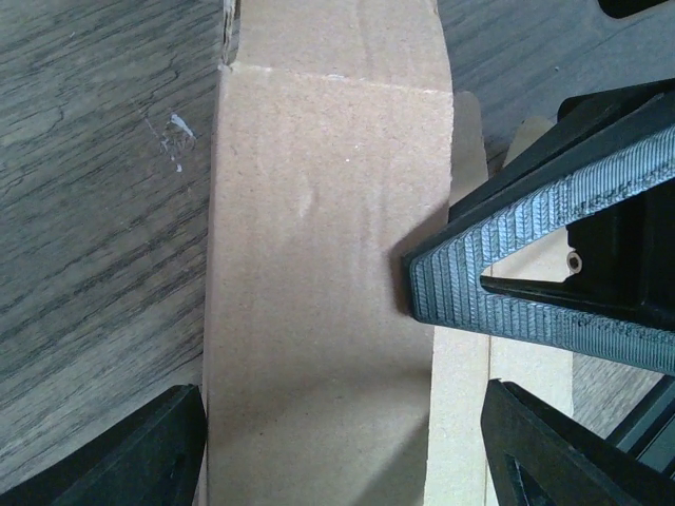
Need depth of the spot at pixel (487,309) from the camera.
3.4 in.
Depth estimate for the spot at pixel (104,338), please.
6.2 in.
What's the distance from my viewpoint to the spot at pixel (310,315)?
3.3 in.
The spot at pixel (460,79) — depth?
8.3 in.
